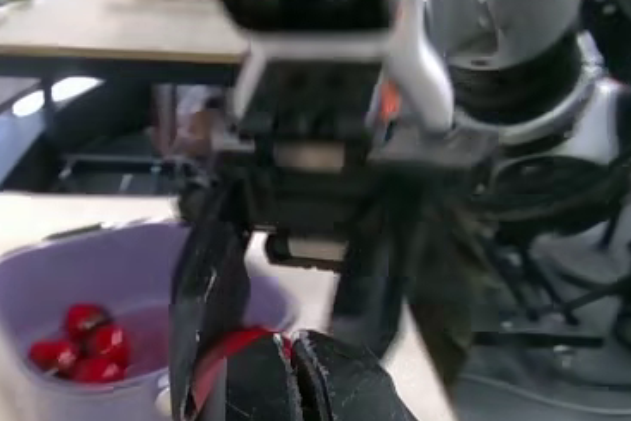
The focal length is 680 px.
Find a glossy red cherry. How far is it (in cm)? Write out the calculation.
Position in the image: (107, 342)
Endpoints: (88, 336), (129, 349)
Span in pixels = sqrt((129 - 88)^2 + (349 - 336)^2) = 43 px
Actual span: about 2.5 cm
Distance from the camera = focal length * actual span / span in pixels = 680 * 2.5 / 43 = 39.5 cm
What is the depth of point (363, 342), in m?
0.15
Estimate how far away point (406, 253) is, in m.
0.17
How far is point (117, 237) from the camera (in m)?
0.43
